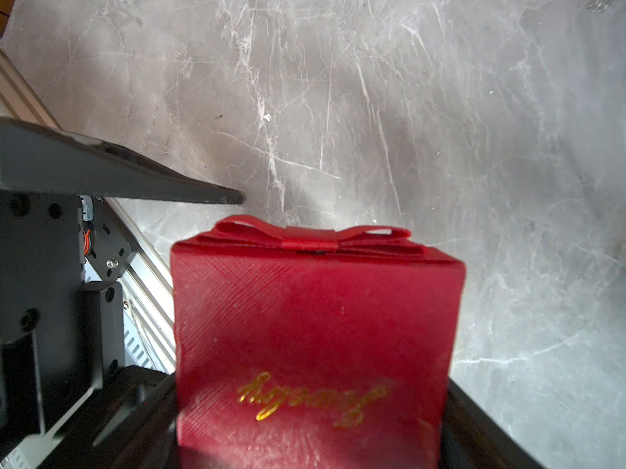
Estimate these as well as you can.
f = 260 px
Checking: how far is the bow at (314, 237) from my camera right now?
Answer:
Roughly 7.7 centimetres
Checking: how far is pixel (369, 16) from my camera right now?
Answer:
Roughly 21.5 centimetres
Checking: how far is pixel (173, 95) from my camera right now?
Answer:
Roughly 27.9 centimetres
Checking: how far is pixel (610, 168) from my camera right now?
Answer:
Roughly 18.2 centimetres
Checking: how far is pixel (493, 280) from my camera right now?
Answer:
Roughly 20.9 centimetres
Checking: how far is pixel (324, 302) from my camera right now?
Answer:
Roughly 7.4 centimetres
